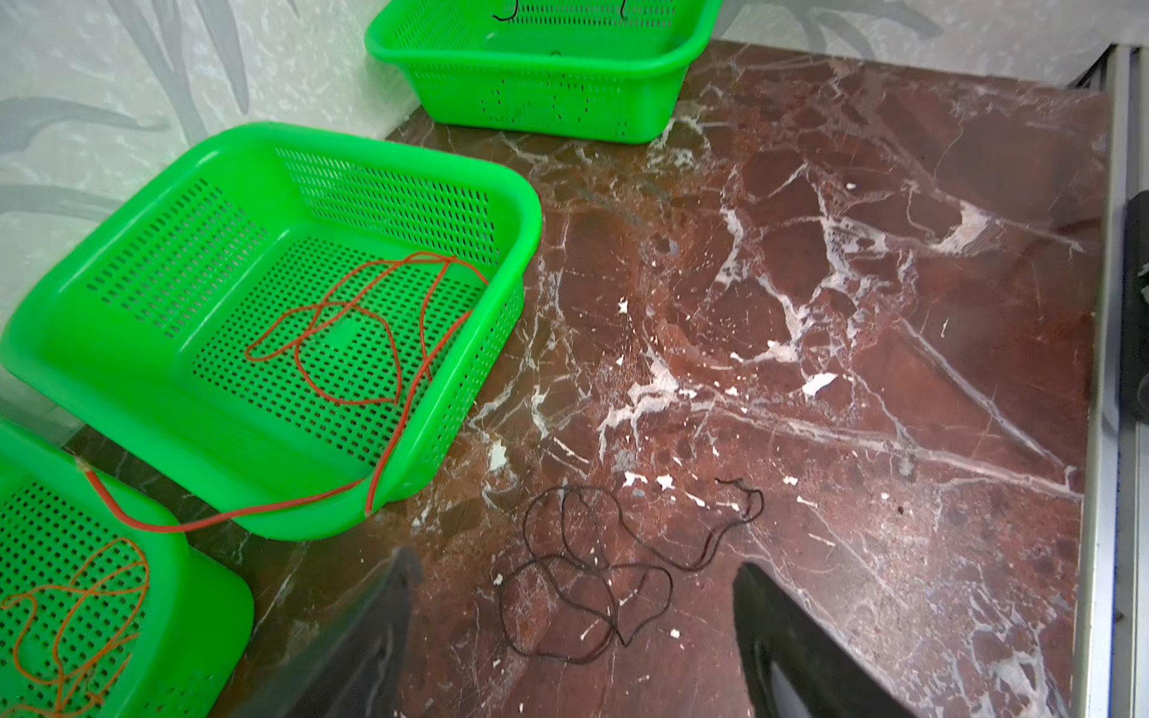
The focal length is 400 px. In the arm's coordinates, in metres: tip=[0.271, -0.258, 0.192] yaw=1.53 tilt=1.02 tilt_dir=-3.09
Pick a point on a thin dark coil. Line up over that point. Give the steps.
Thin dark coil: at (600, 569)
Going straight down, the gripper lands at: (614, 609)
Error right in the picture ~ -0.008 m
Error up in the picture ~ 0.021 m
Picture right, in the arm's axes = (cos(yaw), sin(yaw)) = (cos(1.53), sin(1.53)) = (0.041, 0.999)
Picture up, in the arm's axes = (-sin(yaw), cos(yaw)) = (-0.999, 0.041)
Move = error right * picture right + error up * picture up = -0.008 * (0.041, 0.999) + 0.021 * (-0.999, 0.041) = (-0.021, -0.007) m
Goal = tip + move = (0.271, -0.258) + (-0.021, -0.007) = (0.250, -0.265) m
Distance to move = sqrt((-0.021)**2 + (-0.007)**2) = 0.022 m
Already lined up (within 0.02 m)? 0.022 >= 0.02, so no
